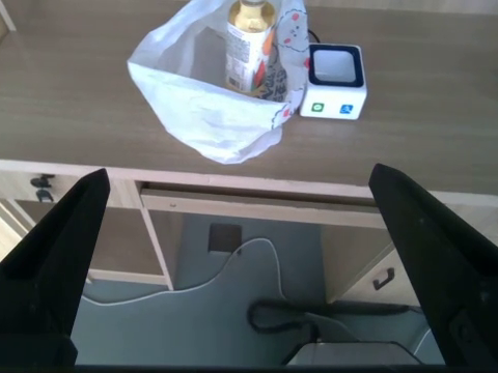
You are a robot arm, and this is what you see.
<question>In a mirror-image copy of this picture, where would the bottle seen at 251,22 be relative to the white barcode scanner: left or right?</question>
<answer>Right.</answer>
<question>Sweeping your gaze down the frame from its upper edge, which would you notice first, the white barcode scanner or the bottle seen at 251,22?</question>
<answer>The bottle.</answer>
<question>With the least rotation, the arm should get the white barcode scanner off the edge of the image. Should the camera yaw right or left?</question>
<answer>Left.</answer>
